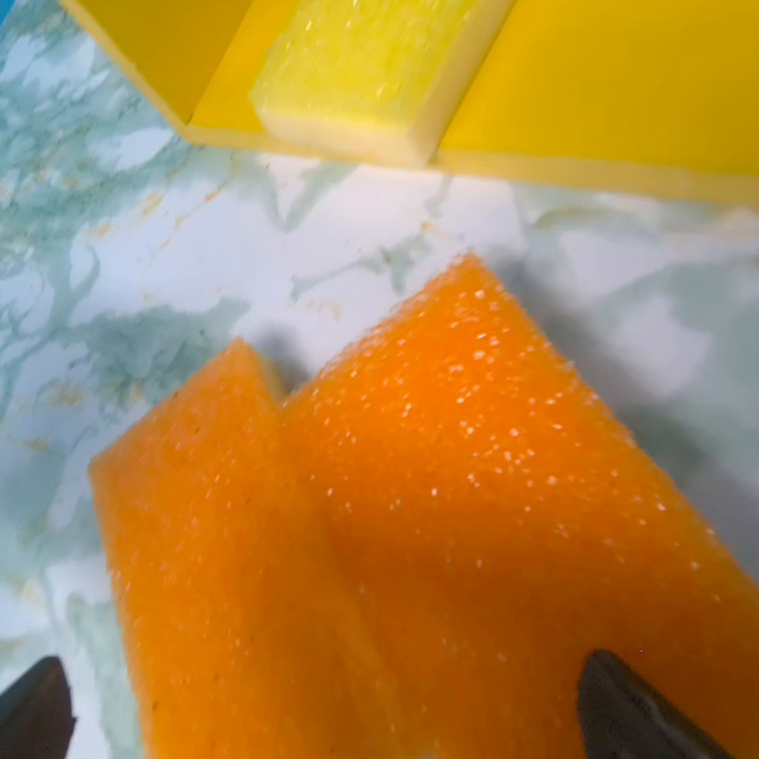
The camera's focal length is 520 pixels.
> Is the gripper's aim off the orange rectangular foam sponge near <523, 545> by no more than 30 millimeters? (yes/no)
No
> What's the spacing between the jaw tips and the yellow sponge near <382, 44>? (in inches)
~6.6 inches
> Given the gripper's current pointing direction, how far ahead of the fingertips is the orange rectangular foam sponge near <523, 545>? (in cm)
~2.4 centimeters
